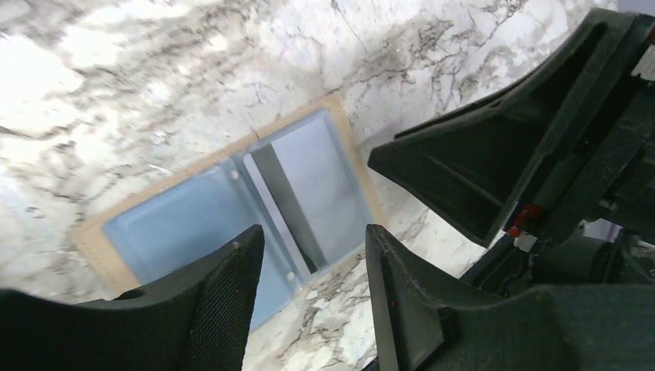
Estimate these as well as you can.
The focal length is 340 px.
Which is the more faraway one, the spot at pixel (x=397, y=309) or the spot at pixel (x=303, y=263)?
spot at pixel (x=303, y=263)

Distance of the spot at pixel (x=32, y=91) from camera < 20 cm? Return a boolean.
True

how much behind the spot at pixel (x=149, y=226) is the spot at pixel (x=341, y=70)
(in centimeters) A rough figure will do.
5

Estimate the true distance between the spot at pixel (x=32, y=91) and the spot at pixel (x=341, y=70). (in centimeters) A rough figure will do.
16

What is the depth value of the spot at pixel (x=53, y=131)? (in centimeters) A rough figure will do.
15

